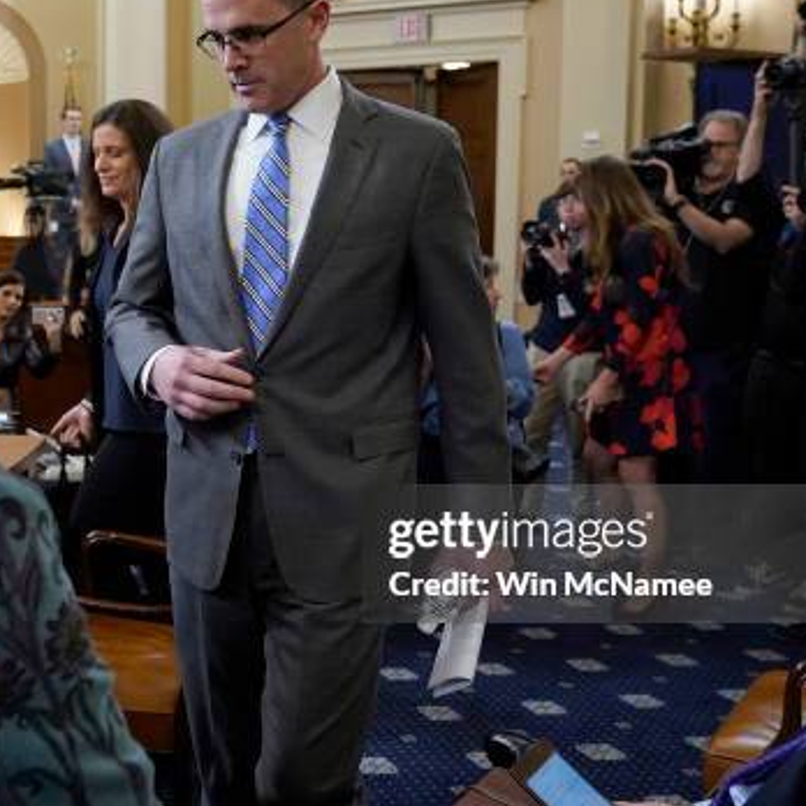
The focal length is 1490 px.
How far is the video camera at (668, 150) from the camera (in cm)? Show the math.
Endpoints: (633, 170), (706, 145)
Real size ~ 26.5 cm
Size in the image = sqrt((706 - 633)**2 + (170 - 145)**2) = 77 px
Depth = focal length * real size / size in the image = 1490 * 26.5 / 77 = 512.8 cm
